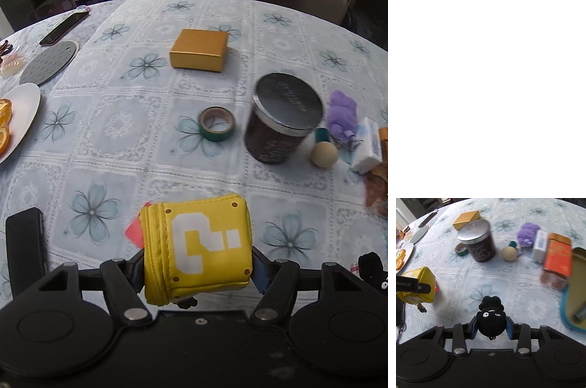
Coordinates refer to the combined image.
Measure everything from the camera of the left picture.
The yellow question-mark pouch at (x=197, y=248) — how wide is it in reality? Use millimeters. 62mm.
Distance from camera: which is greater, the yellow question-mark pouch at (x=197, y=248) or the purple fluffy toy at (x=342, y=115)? The purple fluffy toy.
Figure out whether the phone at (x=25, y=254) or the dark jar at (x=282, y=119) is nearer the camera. The dark jar.
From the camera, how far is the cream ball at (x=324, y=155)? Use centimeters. 26.0cm.
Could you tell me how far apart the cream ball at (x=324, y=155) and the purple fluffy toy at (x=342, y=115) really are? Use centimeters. 8.3cm.
